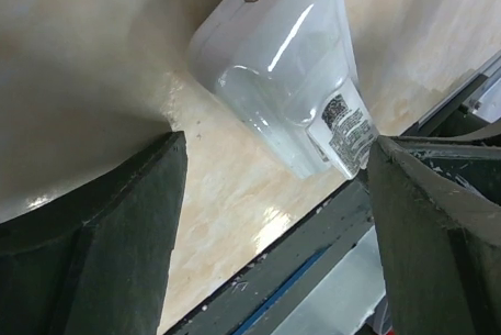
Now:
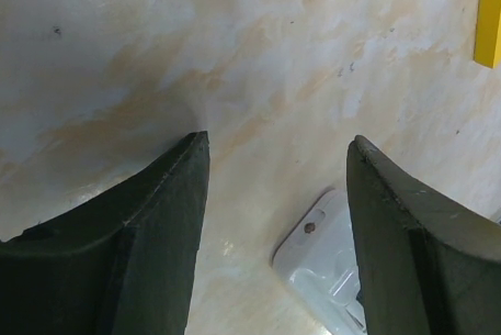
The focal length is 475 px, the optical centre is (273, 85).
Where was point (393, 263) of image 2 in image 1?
on the gripper
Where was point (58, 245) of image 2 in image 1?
on the gripper
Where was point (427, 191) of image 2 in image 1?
on the gripper
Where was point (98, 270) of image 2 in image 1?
on the gripper
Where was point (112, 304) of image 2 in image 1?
on the gripper
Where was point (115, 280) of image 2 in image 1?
on the gripper
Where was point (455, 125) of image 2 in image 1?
out of view
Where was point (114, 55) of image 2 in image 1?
out of view
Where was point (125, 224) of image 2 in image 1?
on the gripper
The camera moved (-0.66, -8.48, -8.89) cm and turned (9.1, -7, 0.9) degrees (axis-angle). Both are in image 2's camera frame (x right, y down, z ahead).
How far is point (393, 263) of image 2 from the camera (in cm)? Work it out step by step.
In image 1: it moves with the camera, so can't triangulate
Estimated depth ≈ 8.6 cm
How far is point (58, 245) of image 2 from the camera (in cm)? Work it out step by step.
In image 1: it moves with the camera, so can't triangulate
Estimated depth ≈ 6.4 cm
